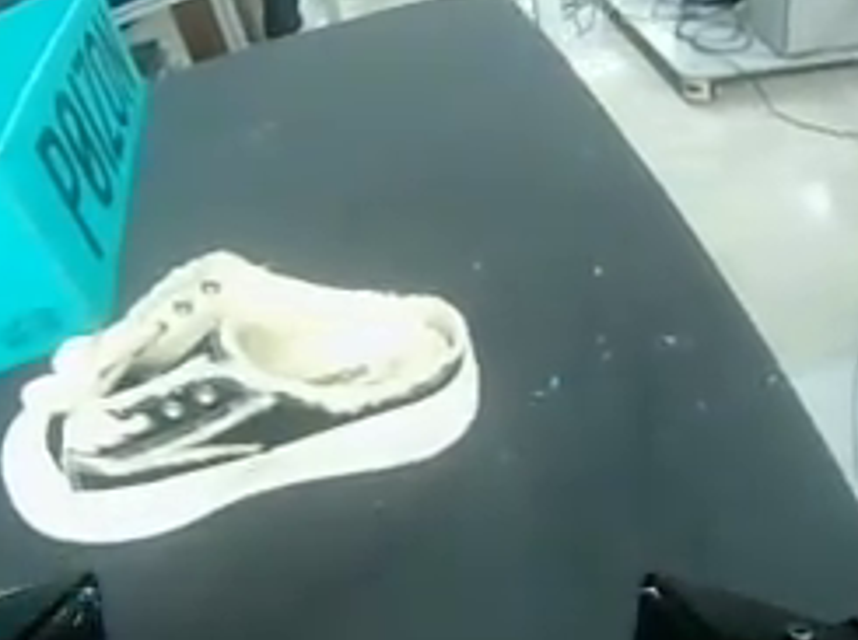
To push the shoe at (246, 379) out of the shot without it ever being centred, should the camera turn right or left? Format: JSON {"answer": "right"}
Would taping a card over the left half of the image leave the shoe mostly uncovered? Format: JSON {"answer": "no"}
